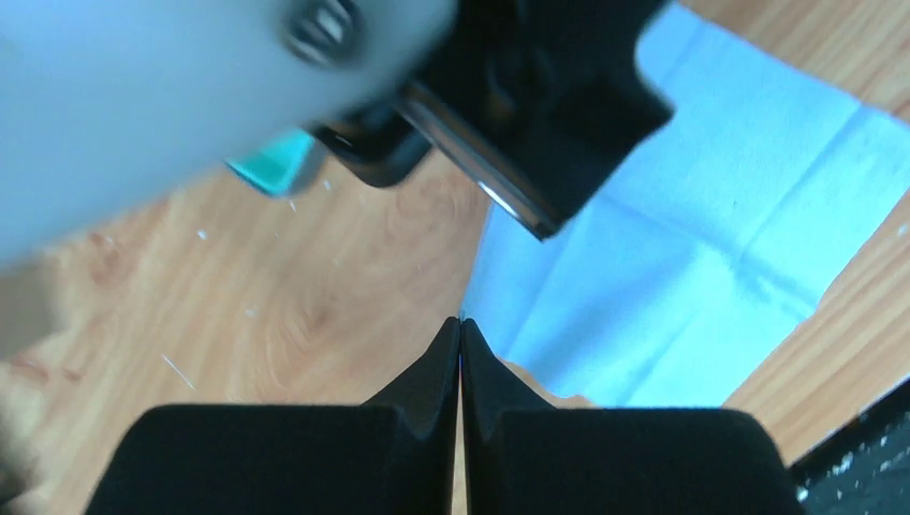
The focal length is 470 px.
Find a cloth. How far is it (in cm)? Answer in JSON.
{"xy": [643, 308], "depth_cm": 16.8}
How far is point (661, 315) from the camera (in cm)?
16.7
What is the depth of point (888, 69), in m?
0.138
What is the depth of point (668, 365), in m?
0.170
